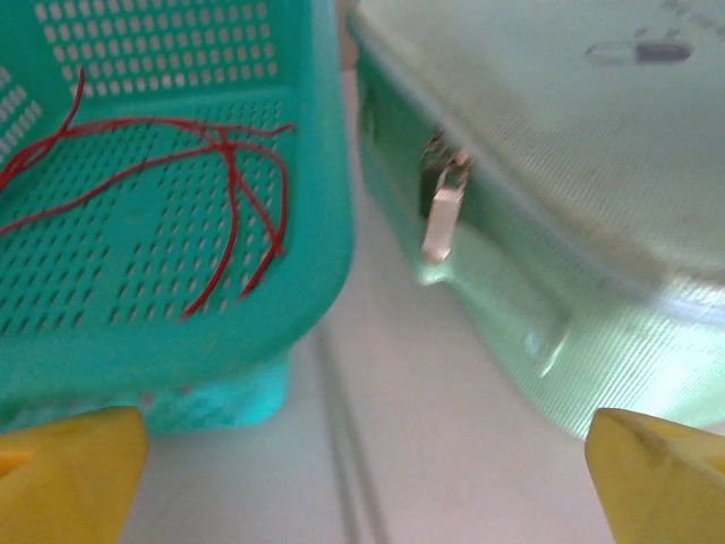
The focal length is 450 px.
The surface at x=267, y=231 or the surface at x=313, y=193, which one's closer? Reply in plain English.
Of the surface at x=313, y=193 and the surface at x=267, y=231, nearest the camera position is the surface at x=313, y=193.
From the camera's viewpoint, is the surface at x=130, y=415 closer in than the surface at x=390, y=465? Reply YES or NO.
YES.
What depth would a depth sensor at the camera report for the surface at x=406, y=204? Reply in plain English.
The distance between the lens and the surface at x=406, y=204 is 19.2 cm.
depth check: the surface at x=539, y=417 vs the surface at x=706, y=255, which is farther
Reply in plain English.
Between the surface at x=539, y=417 and the surface at x=706, y=255, the object deeper in the scene is the surface at x=539, y=417.
